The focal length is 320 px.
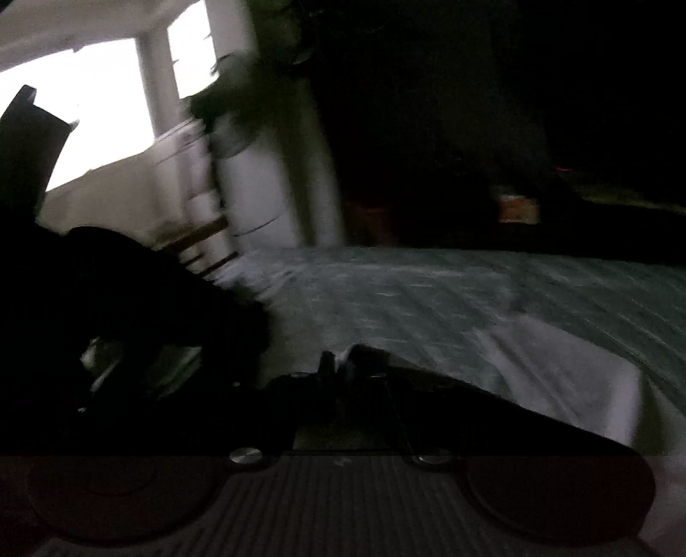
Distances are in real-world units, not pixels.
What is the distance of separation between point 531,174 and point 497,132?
7.31 inches

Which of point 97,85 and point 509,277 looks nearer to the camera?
point 509,277

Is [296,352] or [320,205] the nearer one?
[296,352]

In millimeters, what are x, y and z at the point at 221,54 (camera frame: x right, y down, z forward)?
(-480, -957, 1005)

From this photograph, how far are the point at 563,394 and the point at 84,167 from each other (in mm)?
2710

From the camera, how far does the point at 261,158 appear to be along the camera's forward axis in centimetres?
122.8

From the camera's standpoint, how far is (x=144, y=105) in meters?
1.937

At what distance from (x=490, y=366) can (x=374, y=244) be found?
93.8 cm

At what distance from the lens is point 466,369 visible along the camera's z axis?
305 millimetres

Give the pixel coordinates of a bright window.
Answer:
(107,99)

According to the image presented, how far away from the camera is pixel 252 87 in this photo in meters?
1.003

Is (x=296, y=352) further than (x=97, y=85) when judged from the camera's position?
No

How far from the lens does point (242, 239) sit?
5.015ft

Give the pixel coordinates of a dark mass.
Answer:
(129, 309)

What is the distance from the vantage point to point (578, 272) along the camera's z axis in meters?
0.395

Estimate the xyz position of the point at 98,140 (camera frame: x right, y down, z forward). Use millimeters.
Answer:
(-1784, -1105, 1725)

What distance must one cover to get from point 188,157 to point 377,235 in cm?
118.6

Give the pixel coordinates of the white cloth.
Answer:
(570, 377)

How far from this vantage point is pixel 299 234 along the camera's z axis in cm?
134.7

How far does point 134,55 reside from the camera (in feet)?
5.638
